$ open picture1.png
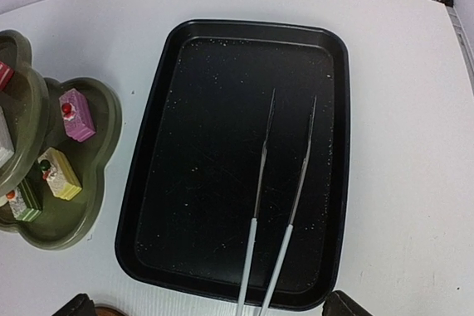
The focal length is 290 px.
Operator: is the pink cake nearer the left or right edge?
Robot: left
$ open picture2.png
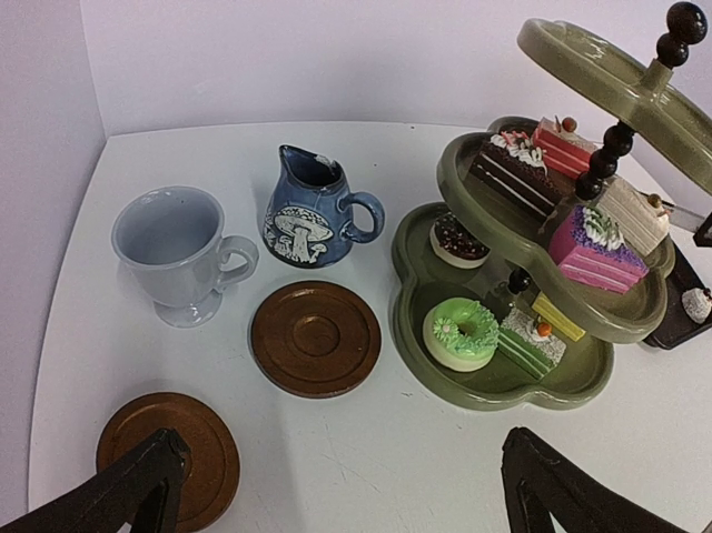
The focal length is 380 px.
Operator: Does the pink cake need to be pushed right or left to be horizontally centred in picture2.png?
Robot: left
